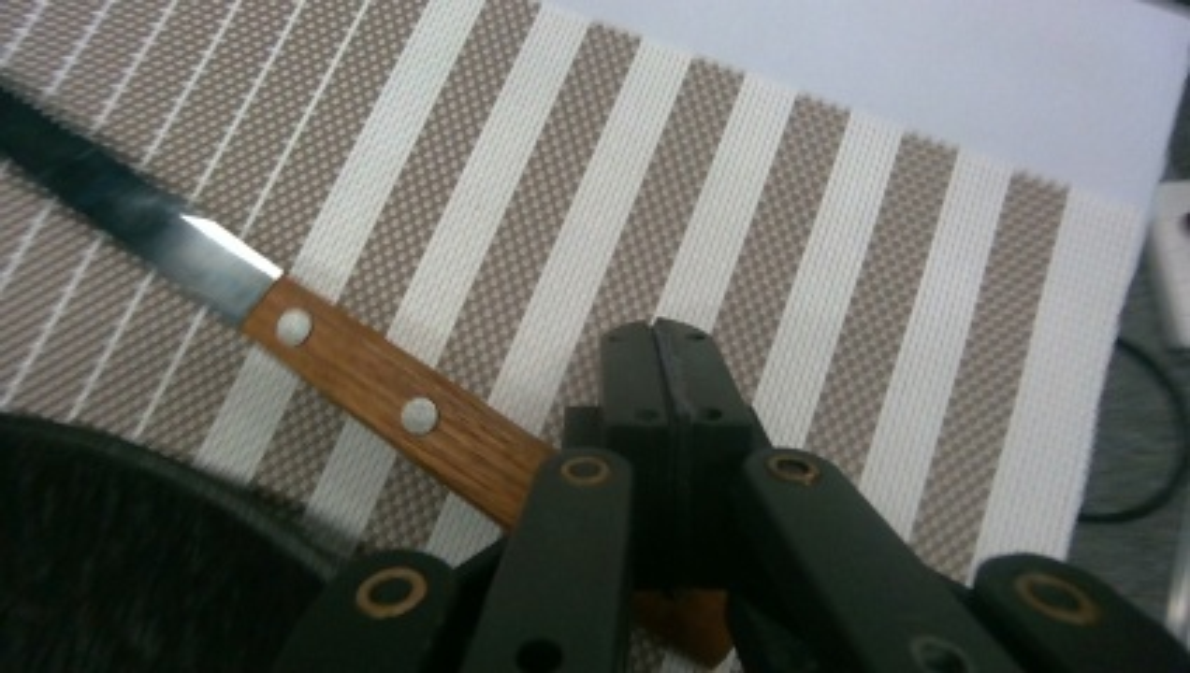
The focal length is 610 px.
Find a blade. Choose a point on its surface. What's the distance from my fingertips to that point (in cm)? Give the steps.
Where the fingertips would meet: at (642, 371), depth ≈ 11.2 cm
Blade: at (220, 273), depth ≈ 11.1 cm
Ahead = object depth - fingertip depth = 11.1 - 11.2 = -0.1 cm
Right of the fingertips ≈ -7.7 cm
Down from the fingertips ≈ -1.8 cm
Distance = sqrt(ahead^2 + right^2 + down^2) = sqrt((-0.1)^2 + (-7.7)^2 + (-1.8)^2) = 7.9 cm
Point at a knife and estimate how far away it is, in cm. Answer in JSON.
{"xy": [430, 419], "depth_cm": 9.7}
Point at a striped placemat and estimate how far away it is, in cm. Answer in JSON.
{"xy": [517, 178], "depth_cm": 11.9}
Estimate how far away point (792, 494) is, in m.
0.064
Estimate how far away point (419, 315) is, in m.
0.114
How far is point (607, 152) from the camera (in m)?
0.120
